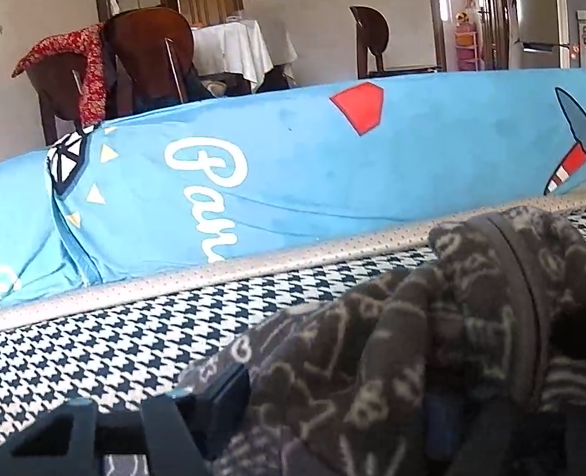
(1) how far away is the houndstooth seat cover at (18, 395) from point (348, 38)
Report lengths in millimeters.
Solution: 3972 millimetres.
(2) Let me know whether the blue printed backrest cover at (318, 168) is farther from the camera than 200 millimetres. (Y/N)
Solution: Y.
(3) Estimate the distance between the camera and the houndstooth seat cover at (18, 395). Report lengths in millimeters.
Solution: 322 millimetres.
(4) What's the straight distance from the blue printed backrest cover at (318, 168) over to point (50, 446), in millimeters?
Solution: 411 millimetres.
